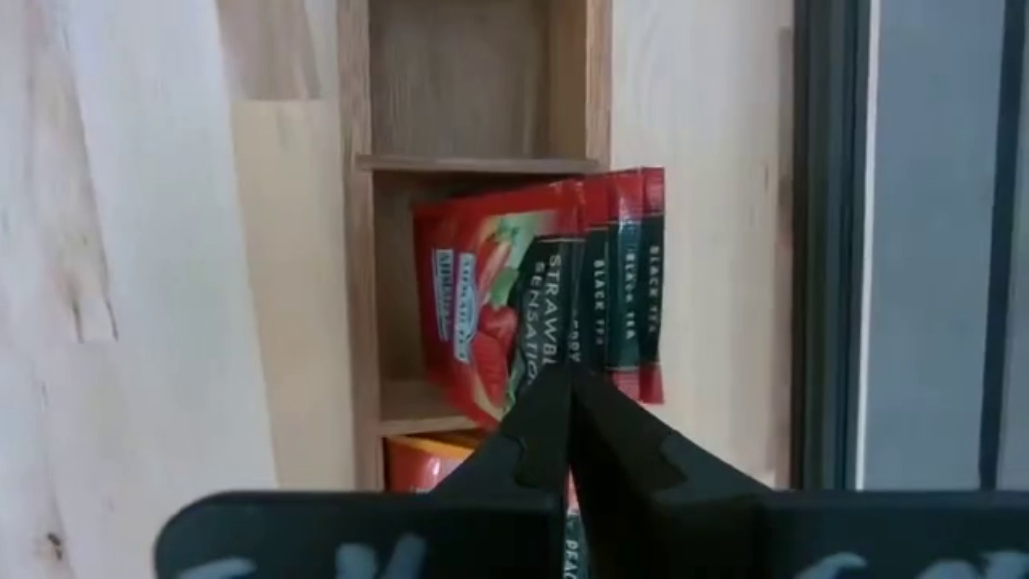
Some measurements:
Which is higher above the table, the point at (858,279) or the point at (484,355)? point at (484,355)
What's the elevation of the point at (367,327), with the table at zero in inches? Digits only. 1.8
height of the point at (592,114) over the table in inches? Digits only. 1.9
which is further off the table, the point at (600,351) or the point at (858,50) point at (600,351)
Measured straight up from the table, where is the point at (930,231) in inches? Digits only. 0.0
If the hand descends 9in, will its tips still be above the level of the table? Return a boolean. false
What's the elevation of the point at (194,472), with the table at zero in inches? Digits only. 0.0
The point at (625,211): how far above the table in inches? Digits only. 2.8
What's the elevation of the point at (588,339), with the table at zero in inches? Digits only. 2.7
